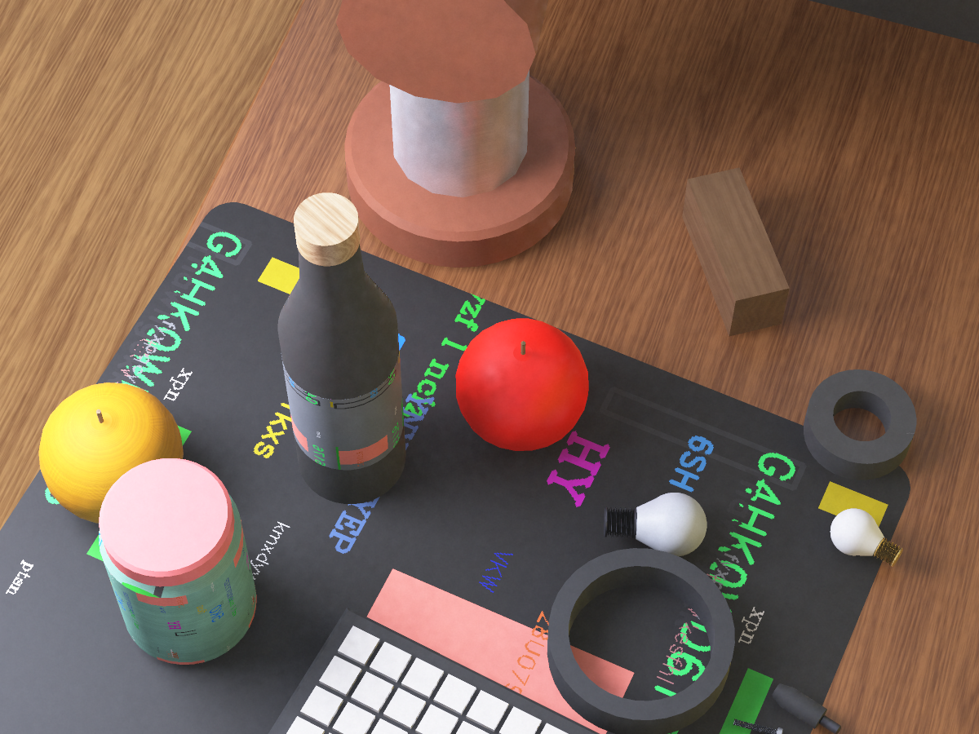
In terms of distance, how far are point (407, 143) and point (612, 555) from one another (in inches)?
10.47

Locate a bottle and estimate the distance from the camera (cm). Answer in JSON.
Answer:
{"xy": [341, 360], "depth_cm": 105.6}

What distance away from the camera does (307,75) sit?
4.376 ft

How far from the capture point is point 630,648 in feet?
3.732

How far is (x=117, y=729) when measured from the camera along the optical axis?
111.4 centimetres

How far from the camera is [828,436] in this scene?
1.182 m

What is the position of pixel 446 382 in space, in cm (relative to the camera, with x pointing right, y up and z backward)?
(-2.4, -0.9, -122.1)

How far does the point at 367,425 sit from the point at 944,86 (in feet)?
1.499

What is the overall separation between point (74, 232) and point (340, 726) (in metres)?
1.234

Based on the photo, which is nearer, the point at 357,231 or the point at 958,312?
the point at 357,231

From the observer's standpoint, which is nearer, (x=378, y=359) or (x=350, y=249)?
(x=350, y=249)

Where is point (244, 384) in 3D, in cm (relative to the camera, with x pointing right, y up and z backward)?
(-13.9, -1.0, -122.0)

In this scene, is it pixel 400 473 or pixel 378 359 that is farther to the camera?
pixel 400 473

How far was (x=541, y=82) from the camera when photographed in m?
1.292

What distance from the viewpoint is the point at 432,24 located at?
1.089 m

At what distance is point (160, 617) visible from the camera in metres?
1.076

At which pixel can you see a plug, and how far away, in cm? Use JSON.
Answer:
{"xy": [804, 708], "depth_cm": 110.8}

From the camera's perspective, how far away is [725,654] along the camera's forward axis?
1.110 metres

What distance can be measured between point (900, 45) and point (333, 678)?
549 millimetres
